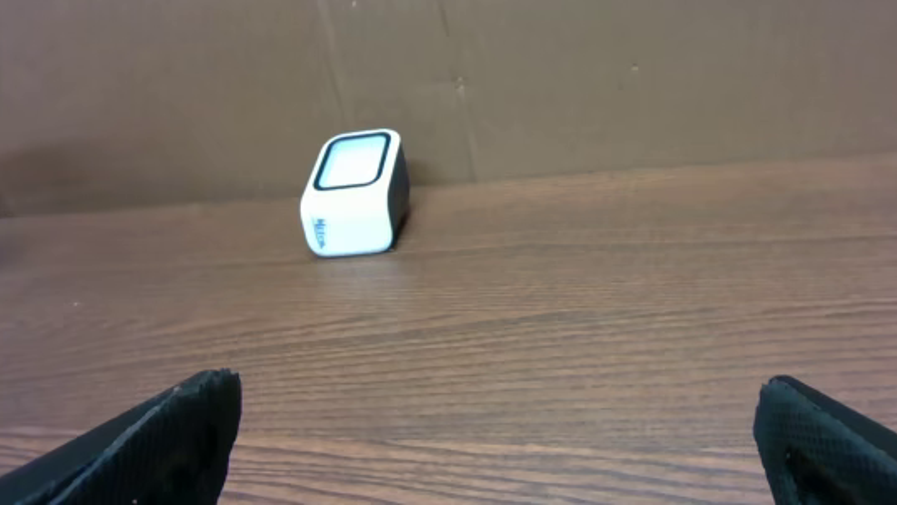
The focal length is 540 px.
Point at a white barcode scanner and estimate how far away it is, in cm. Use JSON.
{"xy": [354, 203], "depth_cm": 50.7}
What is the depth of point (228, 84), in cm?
65.7
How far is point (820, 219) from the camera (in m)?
0.45
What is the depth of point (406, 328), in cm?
41.5
